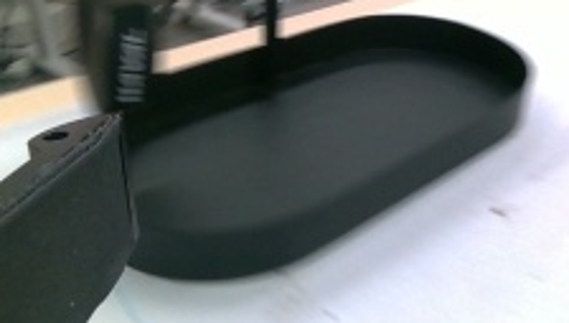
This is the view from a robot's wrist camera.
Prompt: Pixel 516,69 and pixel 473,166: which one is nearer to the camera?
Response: Pixel 473,166

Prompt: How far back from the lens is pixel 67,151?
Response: About 7.8 cm

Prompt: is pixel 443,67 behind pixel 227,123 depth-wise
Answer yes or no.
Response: Yes

